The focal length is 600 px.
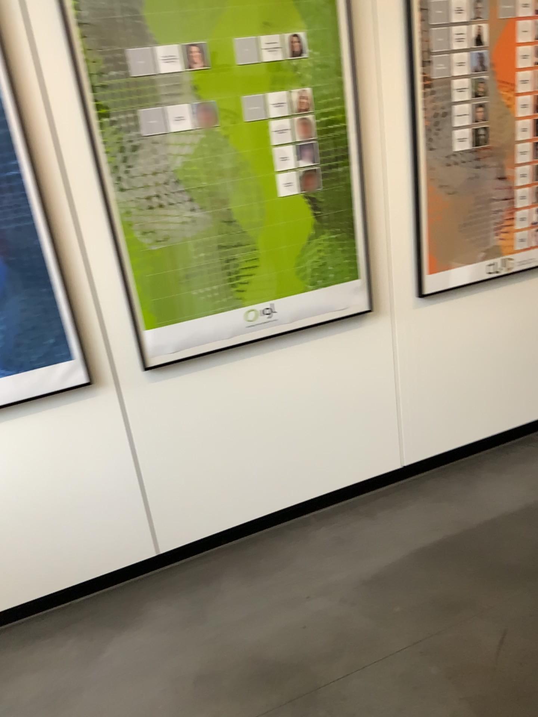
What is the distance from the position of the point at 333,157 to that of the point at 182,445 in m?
1.19

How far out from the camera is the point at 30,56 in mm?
1704

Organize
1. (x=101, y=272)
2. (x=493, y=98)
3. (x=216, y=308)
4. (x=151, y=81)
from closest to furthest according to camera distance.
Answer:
(x=151, y=81) → (x=101, y=272) → (x=216, y=308) → (x=493, y=98)

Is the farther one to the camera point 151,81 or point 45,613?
point 45,613

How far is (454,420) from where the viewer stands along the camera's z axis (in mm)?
2744

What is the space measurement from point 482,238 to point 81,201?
5.21ft

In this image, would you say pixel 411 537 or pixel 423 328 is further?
pixel 423 328

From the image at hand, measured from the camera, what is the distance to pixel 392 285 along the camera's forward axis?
2.40 m

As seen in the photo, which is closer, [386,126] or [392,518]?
[386,126]

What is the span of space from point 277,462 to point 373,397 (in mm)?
486

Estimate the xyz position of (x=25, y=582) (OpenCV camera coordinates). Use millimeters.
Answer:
(-877, 839, 2166)

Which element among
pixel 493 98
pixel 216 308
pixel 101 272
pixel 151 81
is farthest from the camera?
pixel 493 98

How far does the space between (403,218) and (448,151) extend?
0.30 metres

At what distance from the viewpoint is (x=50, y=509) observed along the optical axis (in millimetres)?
2129

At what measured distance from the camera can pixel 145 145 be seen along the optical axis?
1870mm

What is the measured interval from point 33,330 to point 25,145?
0.56m

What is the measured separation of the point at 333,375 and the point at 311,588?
2.65 ft

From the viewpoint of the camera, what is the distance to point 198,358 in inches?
85.7

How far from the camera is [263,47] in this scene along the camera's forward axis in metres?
1.91

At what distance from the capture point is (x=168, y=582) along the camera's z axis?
7.50 ft

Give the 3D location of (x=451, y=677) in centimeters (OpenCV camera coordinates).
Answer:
(54, 96, 176)

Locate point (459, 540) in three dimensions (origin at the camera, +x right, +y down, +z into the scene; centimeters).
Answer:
(73, 73, 229)

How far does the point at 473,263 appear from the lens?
8.21 feet
